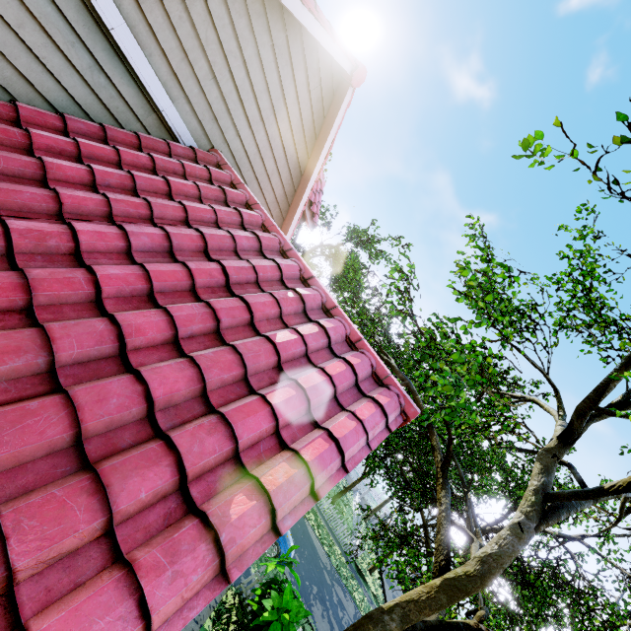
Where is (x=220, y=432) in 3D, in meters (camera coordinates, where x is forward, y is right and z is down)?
(2.38, -0.72, 0.88)

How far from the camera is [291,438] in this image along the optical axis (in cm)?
275

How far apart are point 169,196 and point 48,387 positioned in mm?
2820

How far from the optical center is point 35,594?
59.4 inches

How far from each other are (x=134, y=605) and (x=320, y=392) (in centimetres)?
197

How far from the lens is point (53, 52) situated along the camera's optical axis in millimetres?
3482

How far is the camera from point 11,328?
217 centimetres

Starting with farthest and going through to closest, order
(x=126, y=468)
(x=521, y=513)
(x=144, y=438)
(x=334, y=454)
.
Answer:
(x=521, y=513)
(x=334, y=454)
(x=144, y=438)
(x=126, y=468)

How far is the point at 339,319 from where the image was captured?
422 cm

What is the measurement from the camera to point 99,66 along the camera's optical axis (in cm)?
379

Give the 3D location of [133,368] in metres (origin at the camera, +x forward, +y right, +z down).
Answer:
(2.41, -1.39, 0.40)

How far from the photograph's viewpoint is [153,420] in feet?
7.50

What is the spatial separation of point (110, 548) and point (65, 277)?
6.43ft

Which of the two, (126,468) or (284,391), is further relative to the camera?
(284,391)

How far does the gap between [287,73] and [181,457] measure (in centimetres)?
580

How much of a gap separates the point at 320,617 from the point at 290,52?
1961cm

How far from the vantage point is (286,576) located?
1338 centimetres

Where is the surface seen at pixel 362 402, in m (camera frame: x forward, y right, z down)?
(3.46, 0.51, 0.96)

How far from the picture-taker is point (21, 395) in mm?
1963

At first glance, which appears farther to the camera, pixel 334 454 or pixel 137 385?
pixel 334 454

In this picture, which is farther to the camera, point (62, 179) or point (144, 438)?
point (62, 179)

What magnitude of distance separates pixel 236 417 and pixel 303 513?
2.91ft

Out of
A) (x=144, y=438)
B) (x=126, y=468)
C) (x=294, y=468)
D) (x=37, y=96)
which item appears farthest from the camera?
(x=37, y=96)
